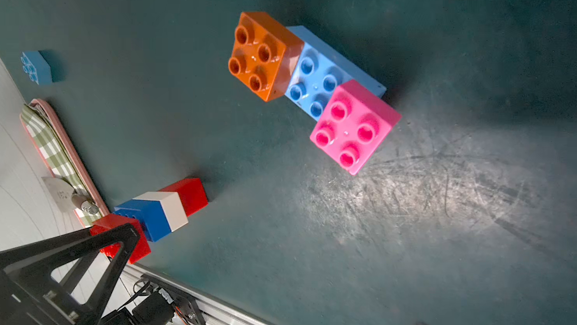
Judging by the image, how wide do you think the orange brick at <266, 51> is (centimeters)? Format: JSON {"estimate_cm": 4}
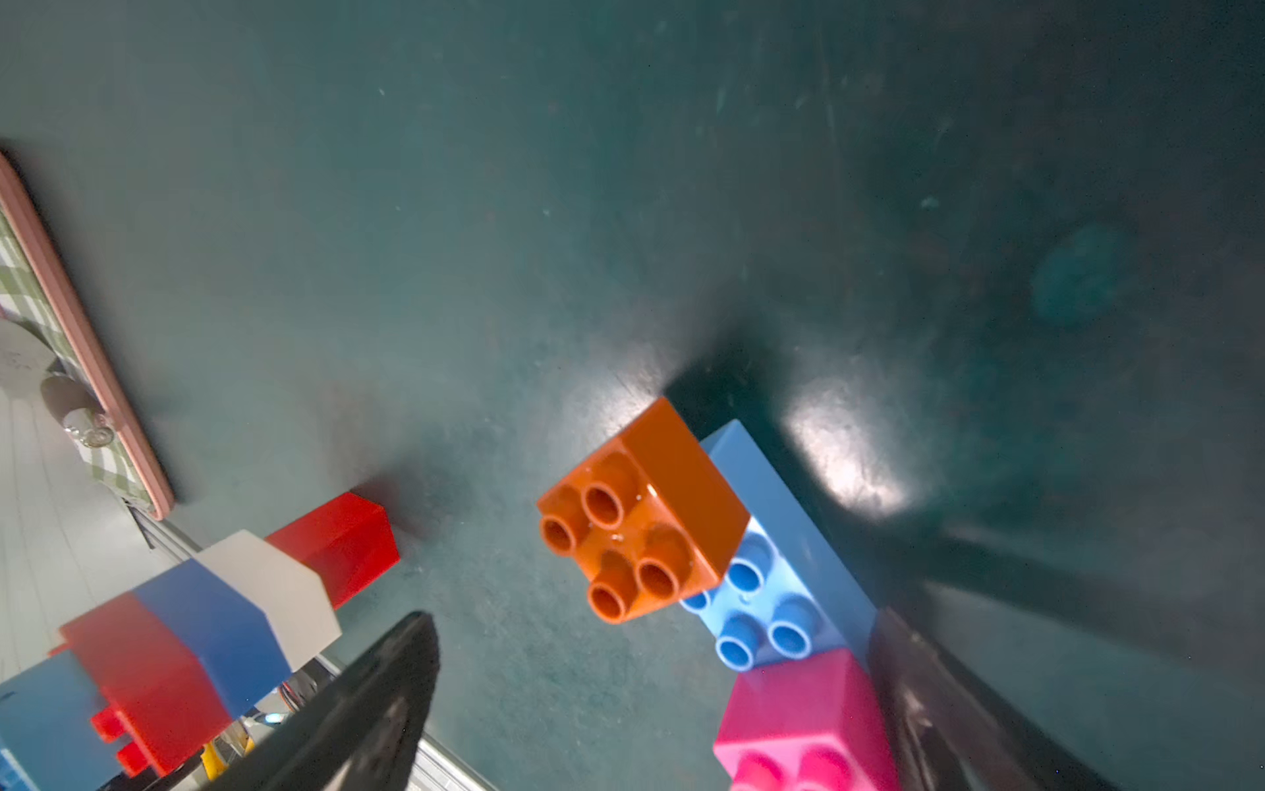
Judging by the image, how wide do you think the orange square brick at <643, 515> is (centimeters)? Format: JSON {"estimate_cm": 4}
